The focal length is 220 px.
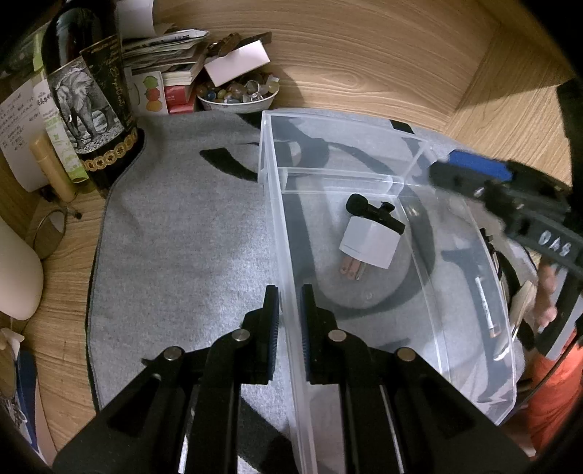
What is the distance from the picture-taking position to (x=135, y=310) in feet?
0.430

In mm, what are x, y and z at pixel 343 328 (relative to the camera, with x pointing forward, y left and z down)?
(153, -39, 69)

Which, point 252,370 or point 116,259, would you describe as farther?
point 116,259

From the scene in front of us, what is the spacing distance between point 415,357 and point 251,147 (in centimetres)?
23.9

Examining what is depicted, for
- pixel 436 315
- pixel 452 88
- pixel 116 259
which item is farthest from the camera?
pixel 452 88

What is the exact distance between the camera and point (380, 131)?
16.7 cm

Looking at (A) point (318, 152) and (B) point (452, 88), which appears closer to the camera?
(A) point (318, 152)

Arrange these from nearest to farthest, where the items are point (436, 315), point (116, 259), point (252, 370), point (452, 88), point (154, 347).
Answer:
point (252, 370) < point (154, 347) < point (116, 259) < point (436, 315) < point (452, 88)

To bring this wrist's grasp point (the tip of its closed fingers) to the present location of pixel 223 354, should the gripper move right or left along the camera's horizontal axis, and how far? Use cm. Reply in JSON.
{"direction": "left", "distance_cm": 2.3}

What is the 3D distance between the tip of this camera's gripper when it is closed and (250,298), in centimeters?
3.9

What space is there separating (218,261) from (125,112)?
15.8cm

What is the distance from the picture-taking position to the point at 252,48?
0.187 metres

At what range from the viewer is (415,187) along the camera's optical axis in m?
0.202

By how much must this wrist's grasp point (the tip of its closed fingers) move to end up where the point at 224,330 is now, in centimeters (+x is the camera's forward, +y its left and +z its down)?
(0.8, 4.6, 3.1)

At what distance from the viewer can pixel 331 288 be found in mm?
168

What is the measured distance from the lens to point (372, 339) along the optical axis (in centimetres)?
15.1

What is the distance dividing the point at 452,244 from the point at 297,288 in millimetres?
140

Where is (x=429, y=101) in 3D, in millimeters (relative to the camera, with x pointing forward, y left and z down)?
(340, -291, -280)

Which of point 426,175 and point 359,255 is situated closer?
point 359,255

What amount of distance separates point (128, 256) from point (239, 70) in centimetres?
22.9

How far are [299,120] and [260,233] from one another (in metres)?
0.095

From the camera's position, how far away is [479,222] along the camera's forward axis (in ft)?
0.824

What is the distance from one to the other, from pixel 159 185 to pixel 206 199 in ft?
0.176

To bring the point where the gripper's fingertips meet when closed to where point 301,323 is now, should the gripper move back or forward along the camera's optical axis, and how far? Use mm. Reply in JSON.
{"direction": "back", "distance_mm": 36}

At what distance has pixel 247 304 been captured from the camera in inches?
5.96

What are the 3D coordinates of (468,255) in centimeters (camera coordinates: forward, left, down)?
(14.0, -14.6, 1.6)

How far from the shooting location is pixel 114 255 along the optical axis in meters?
0.145
